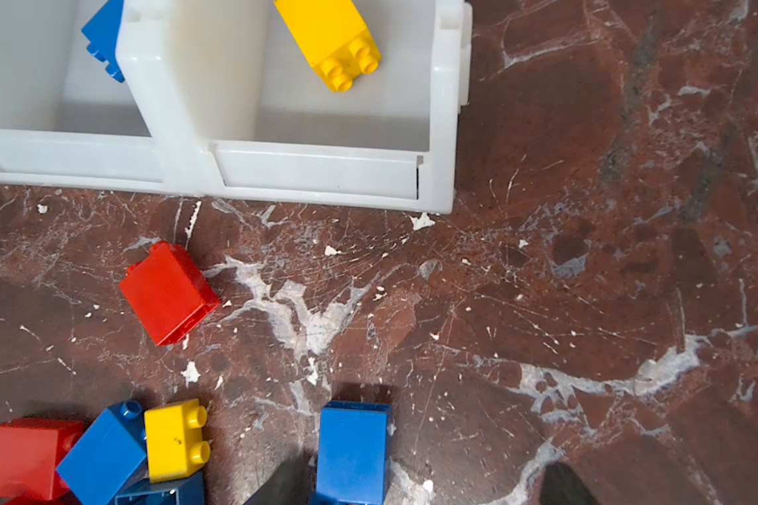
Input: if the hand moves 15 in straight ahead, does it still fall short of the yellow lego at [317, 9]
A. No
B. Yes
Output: A. No
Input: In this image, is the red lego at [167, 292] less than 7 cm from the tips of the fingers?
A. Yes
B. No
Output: B. No
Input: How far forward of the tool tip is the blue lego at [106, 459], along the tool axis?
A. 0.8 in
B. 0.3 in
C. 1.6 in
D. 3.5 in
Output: D. 3.5 in
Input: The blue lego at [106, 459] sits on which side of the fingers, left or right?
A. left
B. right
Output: A. left
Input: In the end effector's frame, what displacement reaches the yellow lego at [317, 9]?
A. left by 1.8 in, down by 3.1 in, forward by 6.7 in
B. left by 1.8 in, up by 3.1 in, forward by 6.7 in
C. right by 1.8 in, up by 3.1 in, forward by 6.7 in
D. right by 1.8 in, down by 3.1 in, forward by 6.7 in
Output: B. left by 1.8 in, up by 3.1 in, forward by 6.7 in
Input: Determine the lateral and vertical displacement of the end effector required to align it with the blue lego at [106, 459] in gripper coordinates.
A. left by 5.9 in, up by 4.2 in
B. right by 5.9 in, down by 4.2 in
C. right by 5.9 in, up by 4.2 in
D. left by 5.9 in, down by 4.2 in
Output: D. left by 5.9 in, down by 4.2 in
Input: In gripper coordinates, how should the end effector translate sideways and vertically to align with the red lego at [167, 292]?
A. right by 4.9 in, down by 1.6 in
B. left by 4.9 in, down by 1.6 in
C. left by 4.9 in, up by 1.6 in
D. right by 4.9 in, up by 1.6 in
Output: B. left by 4.9 in, down by 1.6 in
